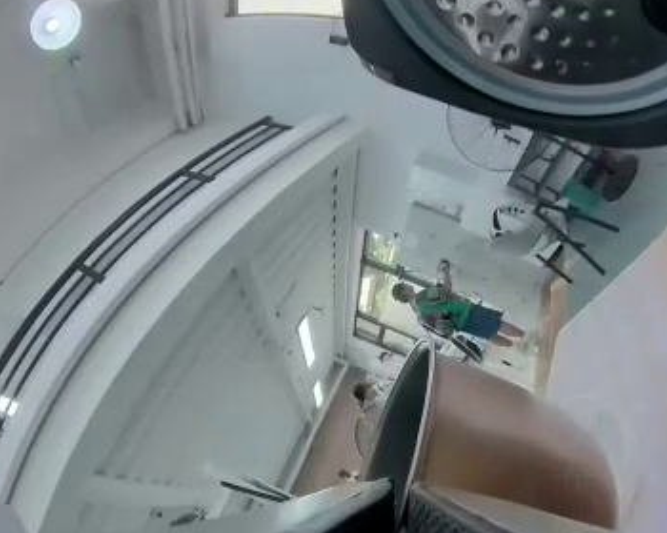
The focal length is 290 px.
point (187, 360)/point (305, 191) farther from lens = point (305, 191)
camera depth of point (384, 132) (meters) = 3.14
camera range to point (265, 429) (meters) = 4.14
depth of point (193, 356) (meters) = 2.30
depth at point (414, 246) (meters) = 3.39
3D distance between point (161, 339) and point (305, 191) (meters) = 1.68
